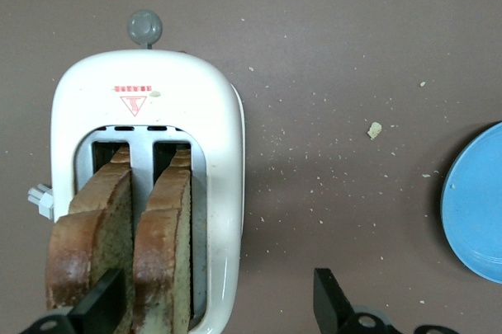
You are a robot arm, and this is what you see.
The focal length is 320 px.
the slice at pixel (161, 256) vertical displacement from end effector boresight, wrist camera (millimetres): 18 up
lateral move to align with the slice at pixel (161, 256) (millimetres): 25 left
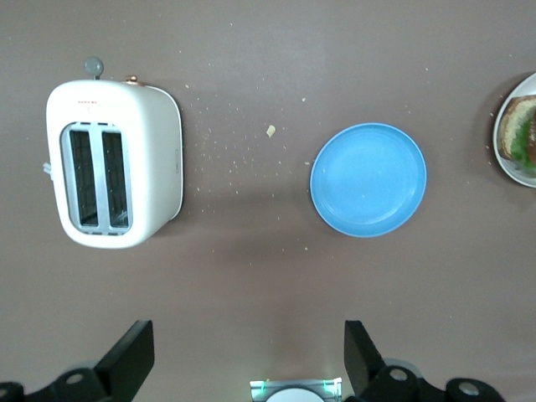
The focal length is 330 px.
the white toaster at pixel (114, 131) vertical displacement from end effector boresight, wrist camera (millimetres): 133 up
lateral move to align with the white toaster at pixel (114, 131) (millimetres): 189 left
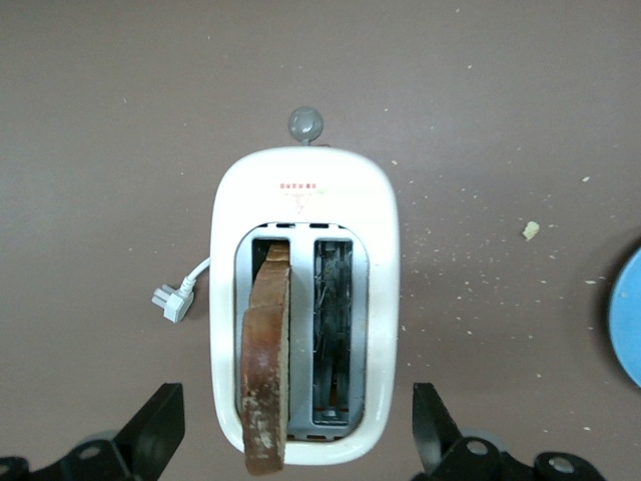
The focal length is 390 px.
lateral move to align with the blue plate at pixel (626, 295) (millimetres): 321 right
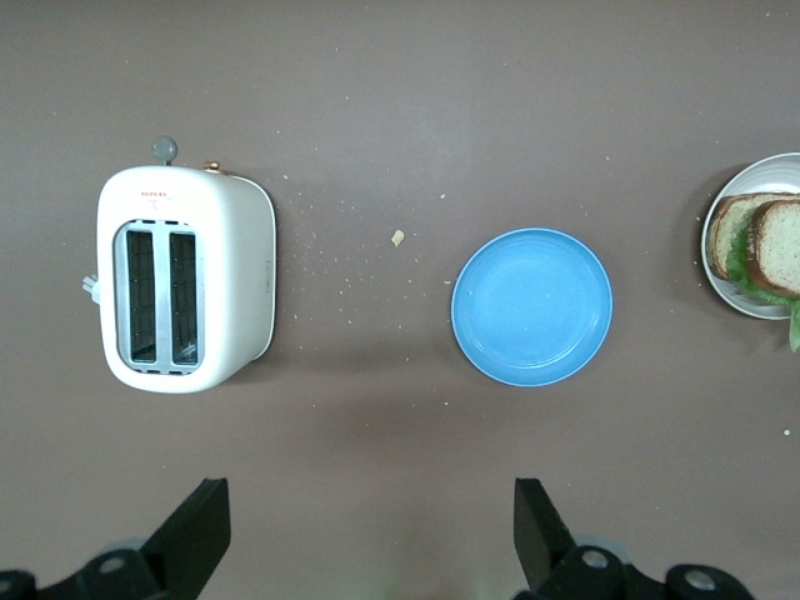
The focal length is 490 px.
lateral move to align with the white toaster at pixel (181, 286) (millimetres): 212 left
